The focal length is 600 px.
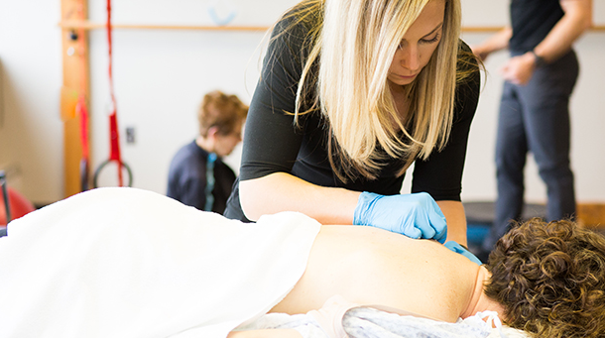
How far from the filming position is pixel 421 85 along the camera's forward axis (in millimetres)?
1197

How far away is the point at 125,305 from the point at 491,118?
9.35 feet

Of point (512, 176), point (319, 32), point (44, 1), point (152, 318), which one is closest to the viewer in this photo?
point (152, 318)

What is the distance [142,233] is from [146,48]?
100 inches

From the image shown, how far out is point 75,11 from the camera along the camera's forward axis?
10.7 feet

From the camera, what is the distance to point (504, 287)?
110cm

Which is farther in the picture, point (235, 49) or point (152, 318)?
point (235, 49)

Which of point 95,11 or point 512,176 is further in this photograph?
point 95,11

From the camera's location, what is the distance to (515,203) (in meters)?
2.67

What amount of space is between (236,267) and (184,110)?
2516 mm

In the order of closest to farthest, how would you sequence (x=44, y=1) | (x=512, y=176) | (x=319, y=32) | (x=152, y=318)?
(x=152, y=318) → (x=319, y=32) → (x=512, y=176) → (x=44, y=1)

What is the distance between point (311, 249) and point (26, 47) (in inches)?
113

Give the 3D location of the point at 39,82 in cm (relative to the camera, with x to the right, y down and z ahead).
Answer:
(-149, -49, 336)

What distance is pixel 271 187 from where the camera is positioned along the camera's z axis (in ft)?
3.91

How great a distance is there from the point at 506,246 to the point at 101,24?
269 centimetres

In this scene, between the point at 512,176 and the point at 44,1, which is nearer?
the point at 512,176

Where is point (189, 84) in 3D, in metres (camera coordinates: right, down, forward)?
(-0.64, -0.48, 3.40)

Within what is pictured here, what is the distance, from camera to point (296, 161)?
4.32ft

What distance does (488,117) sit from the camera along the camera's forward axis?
3.42m

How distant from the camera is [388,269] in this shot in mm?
998

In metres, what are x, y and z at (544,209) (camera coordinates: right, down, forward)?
(1.33, 0.22, 3.29)

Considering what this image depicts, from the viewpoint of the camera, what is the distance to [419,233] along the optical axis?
1.13 m

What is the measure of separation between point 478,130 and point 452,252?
245cm
